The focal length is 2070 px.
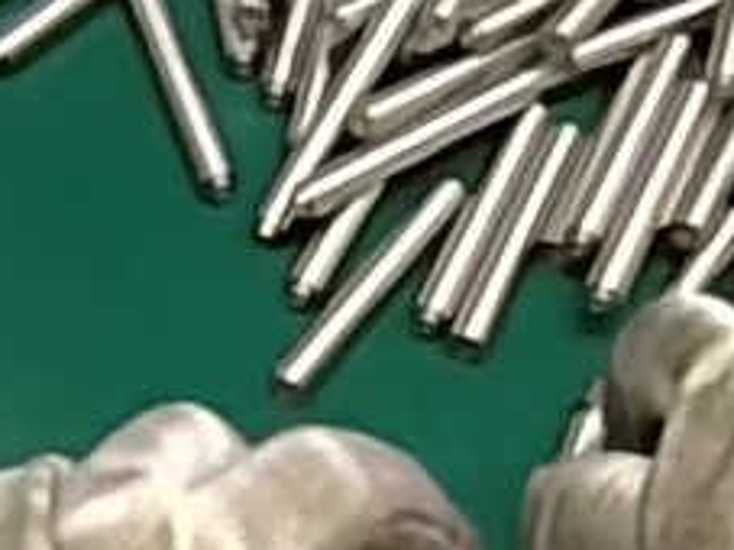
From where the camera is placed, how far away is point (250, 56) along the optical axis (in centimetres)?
42.1

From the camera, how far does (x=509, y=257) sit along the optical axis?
15.48 inches

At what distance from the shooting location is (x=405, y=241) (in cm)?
39.5

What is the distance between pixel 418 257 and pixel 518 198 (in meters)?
0.024

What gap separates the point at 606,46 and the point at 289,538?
0.164 m

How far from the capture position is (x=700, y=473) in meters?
0.294

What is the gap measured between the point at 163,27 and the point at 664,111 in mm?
103

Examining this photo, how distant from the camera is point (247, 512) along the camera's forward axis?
293mm

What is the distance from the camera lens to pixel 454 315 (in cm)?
38.5

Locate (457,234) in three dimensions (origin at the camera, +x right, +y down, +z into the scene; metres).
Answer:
(0.017, -0.008, 0.397)

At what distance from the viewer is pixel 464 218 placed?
1.311 feet

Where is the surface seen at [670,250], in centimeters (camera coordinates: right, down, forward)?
(5.8, -0.5, 39.8)

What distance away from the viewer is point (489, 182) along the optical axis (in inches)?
15.97

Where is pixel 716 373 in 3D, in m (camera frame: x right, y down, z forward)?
(0.050, 0.014, 0.302)

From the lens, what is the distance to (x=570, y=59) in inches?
16.42
